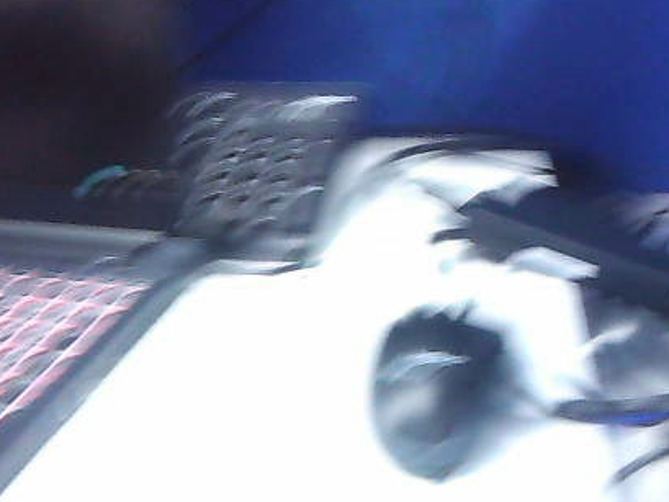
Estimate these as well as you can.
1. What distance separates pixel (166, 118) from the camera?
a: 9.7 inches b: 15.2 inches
b
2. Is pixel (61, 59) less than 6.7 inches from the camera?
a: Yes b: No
b
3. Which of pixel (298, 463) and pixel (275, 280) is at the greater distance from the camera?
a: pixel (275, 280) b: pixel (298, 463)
a
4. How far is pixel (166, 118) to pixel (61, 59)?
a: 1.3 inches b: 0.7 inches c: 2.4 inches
c
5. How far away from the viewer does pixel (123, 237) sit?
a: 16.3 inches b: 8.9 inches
a
